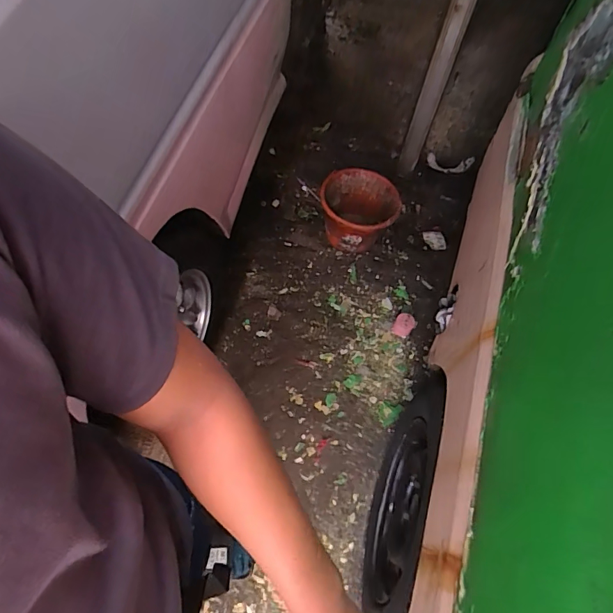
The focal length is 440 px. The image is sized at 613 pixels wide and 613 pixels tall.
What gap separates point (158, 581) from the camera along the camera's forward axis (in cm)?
31.6

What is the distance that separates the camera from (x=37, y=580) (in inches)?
7.30

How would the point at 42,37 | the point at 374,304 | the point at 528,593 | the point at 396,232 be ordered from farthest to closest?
the point at 396,232 → the point at 374,304 → the point at 42,37 → the point at 528,593

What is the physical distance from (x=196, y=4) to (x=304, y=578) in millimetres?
1071

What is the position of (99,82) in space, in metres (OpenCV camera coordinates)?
(-0.525, -0.569, 1.122)

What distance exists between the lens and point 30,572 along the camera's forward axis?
18.1 centimetres

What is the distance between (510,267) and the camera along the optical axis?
611 millimetres

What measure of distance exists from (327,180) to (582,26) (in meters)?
0.987

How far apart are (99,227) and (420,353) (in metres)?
1.282

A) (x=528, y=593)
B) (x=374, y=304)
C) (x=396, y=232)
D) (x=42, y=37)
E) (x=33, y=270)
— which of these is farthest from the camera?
(x=396, y=232)

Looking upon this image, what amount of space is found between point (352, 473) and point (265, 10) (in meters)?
1.142

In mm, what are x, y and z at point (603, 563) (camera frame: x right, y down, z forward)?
(199, 172, 296)

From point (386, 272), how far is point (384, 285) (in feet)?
0.166

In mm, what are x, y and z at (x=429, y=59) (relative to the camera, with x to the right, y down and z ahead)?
(397, -797, 1423)

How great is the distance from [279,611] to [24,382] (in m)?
1.151

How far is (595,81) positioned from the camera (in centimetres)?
52.5

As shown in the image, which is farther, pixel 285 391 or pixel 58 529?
pixel 285 391

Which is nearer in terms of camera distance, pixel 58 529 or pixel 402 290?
pixel 58 529

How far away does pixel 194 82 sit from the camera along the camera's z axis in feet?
3.484

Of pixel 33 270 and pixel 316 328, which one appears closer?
pixel 33 270

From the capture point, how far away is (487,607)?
1.406 ft

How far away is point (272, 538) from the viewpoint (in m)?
0.368

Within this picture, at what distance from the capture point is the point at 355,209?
5.170 ft
